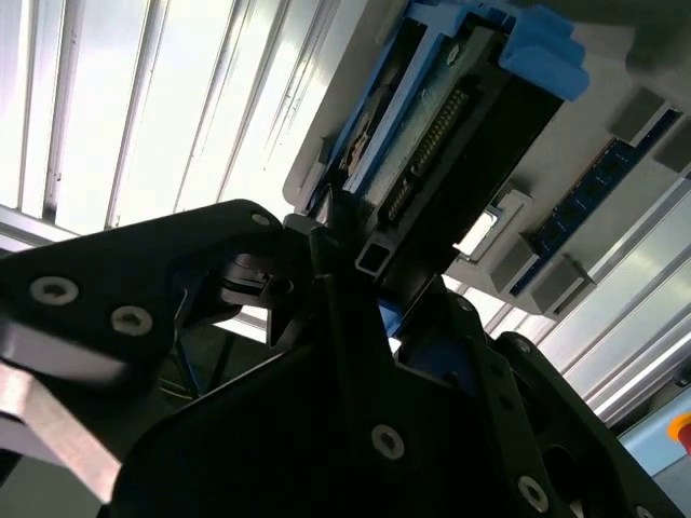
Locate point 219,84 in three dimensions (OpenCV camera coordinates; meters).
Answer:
(-0.070, -0.097, 0.241)

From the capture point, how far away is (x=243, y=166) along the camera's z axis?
0.27 metres

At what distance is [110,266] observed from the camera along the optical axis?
0.08m

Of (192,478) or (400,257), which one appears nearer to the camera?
(192,478)

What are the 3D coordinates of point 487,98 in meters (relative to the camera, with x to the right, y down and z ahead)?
(0.031, -0.034, 0.091)

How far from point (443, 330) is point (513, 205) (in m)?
0.17

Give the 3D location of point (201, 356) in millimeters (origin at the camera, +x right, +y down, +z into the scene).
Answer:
(-460, 323, 1384)

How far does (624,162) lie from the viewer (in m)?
0.23

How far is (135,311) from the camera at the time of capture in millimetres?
70

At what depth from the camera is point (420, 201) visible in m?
0.10

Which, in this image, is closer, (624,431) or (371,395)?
(371,395)

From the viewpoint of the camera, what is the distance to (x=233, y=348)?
4.488 feet

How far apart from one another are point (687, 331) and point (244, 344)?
1209 millimetres

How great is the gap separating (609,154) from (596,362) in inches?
7.30

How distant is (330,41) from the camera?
228 mm

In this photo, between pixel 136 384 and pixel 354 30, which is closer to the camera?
pixel 136 384

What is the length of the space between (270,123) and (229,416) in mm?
215

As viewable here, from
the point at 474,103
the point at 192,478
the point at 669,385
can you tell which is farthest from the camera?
the point at 669,385

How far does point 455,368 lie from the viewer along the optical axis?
98 millimetres

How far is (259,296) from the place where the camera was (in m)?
0.11

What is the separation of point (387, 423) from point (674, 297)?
1.101 feet

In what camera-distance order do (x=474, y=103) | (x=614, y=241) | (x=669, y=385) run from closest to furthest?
(x=474, y=103), (x=614, y=241), (x=669, y=385)

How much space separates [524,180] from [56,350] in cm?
25.1
